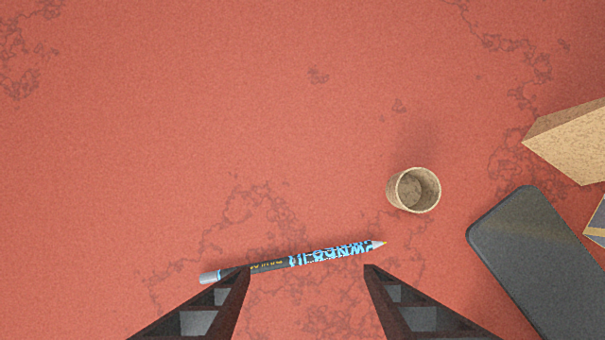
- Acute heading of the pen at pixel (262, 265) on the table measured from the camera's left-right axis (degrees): 11
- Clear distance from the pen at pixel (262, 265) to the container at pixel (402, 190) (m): 0.03
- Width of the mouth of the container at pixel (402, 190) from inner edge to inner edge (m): 0.03
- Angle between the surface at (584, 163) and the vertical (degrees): 16
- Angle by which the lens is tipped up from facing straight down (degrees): 5
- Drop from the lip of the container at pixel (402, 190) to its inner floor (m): 0.03
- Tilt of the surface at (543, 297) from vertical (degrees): 90
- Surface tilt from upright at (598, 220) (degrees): 0
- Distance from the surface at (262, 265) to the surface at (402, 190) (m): 0.12
